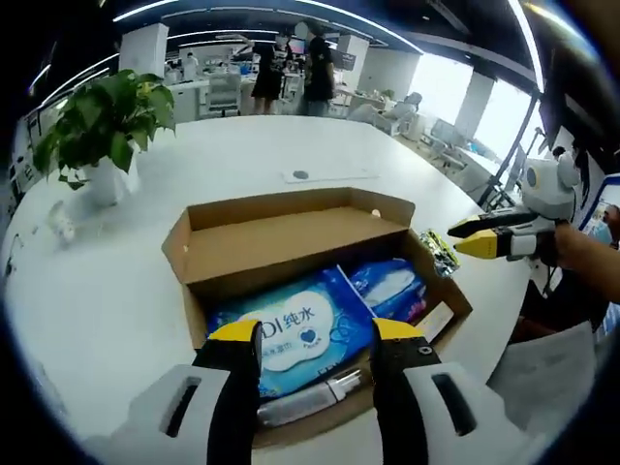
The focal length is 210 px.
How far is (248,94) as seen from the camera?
7.594 ft

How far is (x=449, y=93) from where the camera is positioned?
3.338 meters

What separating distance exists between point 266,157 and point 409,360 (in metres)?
0.559

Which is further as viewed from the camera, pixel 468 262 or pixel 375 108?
pixel 375 108

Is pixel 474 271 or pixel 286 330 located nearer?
pixel 286 330

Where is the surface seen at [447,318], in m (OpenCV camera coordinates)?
(0.165, 0.110, 0.205)

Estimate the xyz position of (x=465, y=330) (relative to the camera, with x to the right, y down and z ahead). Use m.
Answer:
(0.264, 0.177, 0.261)

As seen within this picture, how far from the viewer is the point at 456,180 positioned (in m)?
2.029

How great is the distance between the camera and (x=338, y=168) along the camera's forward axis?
22.16 inches

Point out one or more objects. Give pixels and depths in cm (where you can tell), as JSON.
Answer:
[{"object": "opened shoe box", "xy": [291, 242], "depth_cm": 23.7}, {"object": "potted plant", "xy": [102, 131]}, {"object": "tabletop", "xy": [97, 310]}]

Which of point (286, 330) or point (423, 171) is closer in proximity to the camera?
point (286, 330)

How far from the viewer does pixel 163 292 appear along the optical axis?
0.217m

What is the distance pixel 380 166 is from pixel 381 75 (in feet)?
20.091

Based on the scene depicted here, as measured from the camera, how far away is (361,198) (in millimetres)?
369

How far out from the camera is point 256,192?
410mm

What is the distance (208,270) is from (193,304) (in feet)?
0.122

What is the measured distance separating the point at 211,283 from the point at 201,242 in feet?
0.301

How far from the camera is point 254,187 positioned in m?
0.420
